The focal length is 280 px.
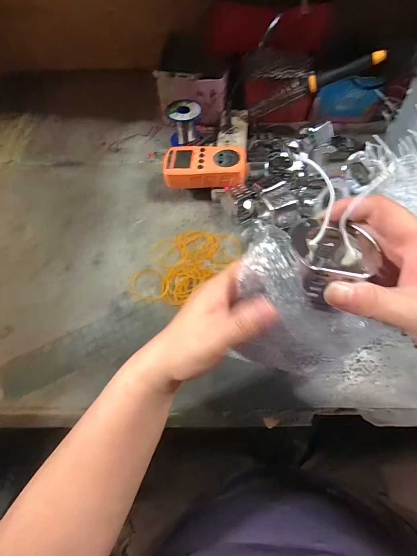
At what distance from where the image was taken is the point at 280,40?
533 mm

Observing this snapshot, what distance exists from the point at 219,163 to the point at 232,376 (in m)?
0.311

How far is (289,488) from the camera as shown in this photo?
0.369 meters

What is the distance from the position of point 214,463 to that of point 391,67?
0.760m

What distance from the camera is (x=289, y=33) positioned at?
52.1 centimetres

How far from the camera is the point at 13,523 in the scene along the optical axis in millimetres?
235

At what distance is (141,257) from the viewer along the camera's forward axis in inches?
16.90

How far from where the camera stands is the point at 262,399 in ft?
1.118

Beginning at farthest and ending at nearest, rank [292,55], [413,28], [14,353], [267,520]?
[292,55] > [413,28] > [14,353] > [267,520]

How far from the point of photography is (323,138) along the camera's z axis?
0.478m

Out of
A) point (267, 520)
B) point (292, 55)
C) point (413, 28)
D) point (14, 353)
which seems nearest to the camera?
point (267, 520)

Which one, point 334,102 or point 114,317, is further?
point 334,102

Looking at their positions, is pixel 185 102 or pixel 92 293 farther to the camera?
pixel 185 102

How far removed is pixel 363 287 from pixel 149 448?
0.232 metres

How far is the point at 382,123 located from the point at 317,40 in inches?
7.81

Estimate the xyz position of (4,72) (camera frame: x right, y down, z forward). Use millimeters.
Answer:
(-501, -505, 683)

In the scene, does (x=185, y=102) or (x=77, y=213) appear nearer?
(x=77, y=213)

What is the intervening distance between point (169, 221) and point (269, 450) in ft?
1.396

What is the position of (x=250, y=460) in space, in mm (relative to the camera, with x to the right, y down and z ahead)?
(71, 311, 480)

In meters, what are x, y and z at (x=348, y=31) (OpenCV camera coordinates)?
(0.246, -0.433, 0.489)

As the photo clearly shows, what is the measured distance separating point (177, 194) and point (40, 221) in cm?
22.5

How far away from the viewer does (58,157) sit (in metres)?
0.535

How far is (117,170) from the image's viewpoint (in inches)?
20.37
